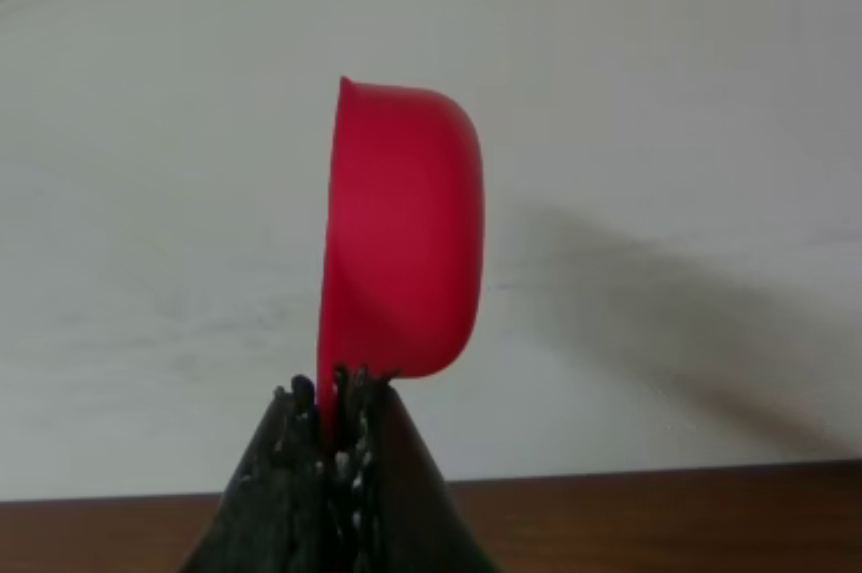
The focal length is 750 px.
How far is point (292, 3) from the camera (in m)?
0.332
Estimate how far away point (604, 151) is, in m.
0.332
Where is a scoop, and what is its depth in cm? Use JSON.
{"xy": [403, 259], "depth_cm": 10.4}
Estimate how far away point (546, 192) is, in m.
0.348
